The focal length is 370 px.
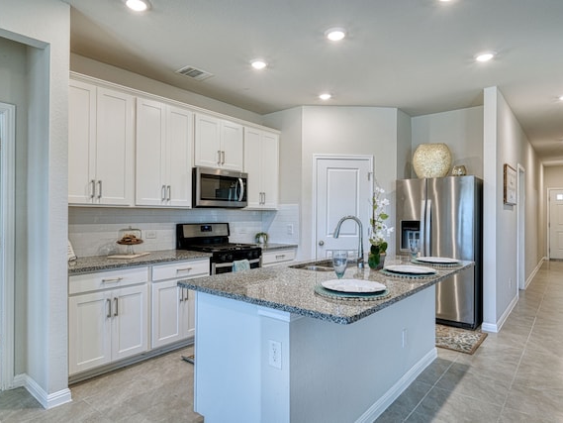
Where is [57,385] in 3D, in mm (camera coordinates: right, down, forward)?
(-1478, 1151, 2418)

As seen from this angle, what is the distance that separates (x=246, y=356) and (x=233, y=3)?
2.17m

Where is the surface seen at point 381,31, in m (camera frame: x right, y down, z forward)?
(0.74, -1.34, 2.78)

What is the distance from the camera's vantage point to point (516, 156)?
17.5 ft

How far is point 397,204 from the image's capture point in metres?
4.69

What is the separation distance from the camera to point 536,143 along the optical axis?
716 centimetres

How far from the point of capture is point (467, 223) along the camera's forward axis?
410 centimetres

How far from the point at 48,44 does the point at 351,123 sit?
343cm

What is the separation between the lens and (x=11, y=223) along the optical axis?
2588 millimetres

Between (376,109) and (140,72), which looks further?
(376,109)

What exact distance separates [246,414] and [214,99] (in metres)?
3.61

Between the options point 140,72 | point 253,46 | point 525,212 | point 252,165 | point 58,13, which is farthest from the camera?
point 525,212

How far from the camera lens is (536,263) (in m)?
8.41

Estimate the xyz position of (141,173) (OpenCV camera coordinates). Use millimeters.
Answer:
(-1267, -341, 3338)

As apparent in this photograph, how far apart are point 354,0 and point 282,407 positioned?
2.39 meters

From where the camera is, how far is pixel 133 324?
298 centimetres

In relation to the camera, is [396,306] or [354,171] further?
[354,171]

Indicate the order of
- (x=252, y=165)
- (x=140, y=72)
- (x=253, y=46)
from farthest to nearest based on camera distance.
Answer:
(x=252, y=165) → (x=140, y=72) → (x=253, y=46)

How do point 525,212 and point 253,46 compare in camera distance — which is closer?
point 253,46

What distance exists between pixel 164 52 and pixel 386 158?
296cm

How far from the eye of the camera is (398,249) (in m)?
4.84

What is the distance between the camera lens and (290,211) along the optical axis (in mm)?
4831

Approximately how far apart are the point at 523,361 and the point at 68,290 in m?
3.73
